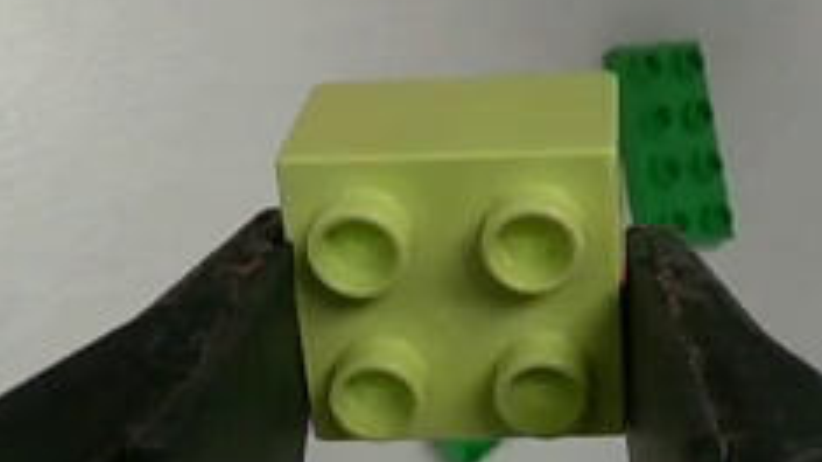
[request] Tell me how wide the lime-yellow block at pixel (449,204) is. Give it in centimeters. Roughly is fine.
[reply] roughly 3 cm
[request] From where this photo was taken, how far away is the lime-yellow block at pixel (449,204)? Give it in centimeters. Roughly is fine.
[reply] It's 13 cm away.
